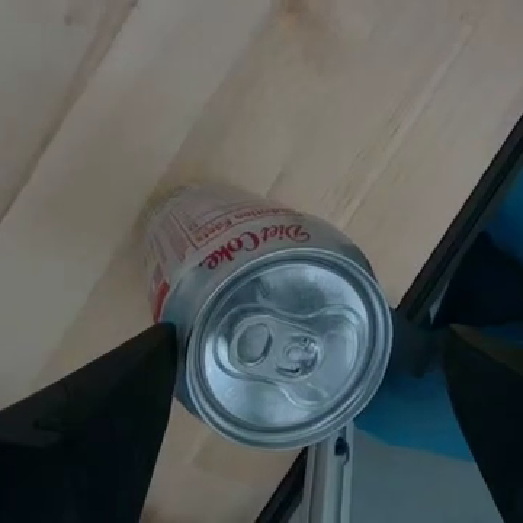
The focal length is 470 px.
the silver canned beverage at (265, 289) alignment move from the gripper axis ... Left: 0.5 inches; up: 0.5 inches.
